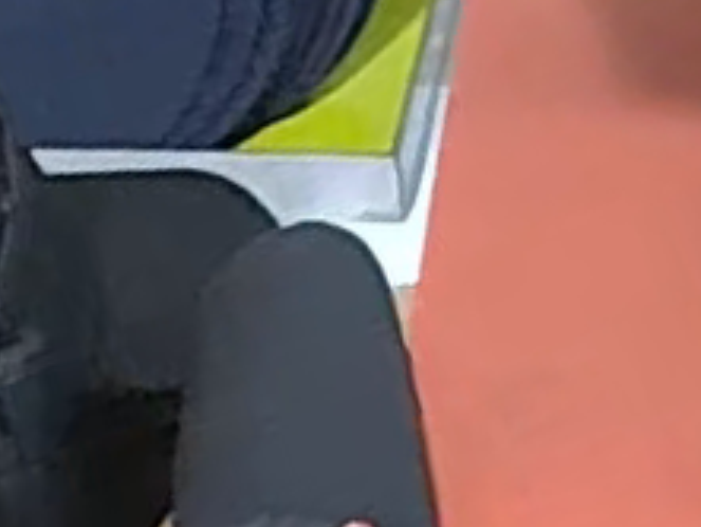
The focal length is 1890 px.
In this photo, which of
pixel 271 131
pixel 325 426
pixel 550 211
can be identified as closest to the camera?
pixel 325 426

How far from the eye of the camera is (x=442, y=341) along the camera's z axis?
1.518 feet

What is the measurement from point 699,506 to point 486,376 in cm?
6.3

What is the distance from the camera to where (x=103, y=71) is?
0.803 m

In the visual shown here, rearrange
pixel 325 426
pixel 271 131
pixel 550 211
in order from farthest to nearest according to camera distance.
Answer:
pixel 271 131
pixel 550 211
pixel 325 426

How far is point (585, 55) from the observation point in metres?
0.568

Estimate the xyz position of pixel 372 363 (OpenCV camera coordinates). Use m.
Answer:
(0.006, 0.024, 0.462)

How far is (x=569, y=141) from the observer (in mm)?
530

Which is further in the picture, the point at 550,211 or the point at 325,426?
the point at 550,211

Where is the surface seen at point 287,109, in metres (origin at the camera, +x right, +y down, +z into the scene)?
(-0.027, -0.067, 0.822)

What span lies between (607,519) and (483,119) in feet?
0.530

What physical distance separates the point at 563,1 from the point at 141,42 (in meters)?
0.258

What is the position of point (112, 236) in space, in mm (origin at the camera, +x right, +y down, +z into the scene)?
(-92, -11, 742)

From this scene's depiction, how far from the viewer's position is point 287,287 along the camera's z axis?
52.0 centimetres

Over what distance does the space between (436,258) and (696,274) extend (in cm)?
6.7

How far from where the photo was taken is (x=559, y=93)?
551 millimetres

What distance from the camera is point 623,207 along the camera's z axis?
50.7 cm

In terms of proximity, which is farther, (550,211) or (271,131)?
(271,131)

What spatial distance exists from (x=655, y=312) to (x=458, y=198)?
71 millimetres

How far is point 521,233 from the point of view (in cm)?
49.6

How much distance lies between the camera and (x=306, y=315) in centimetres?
50.2

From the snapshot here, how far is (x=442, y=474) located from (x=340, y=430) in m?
0.037
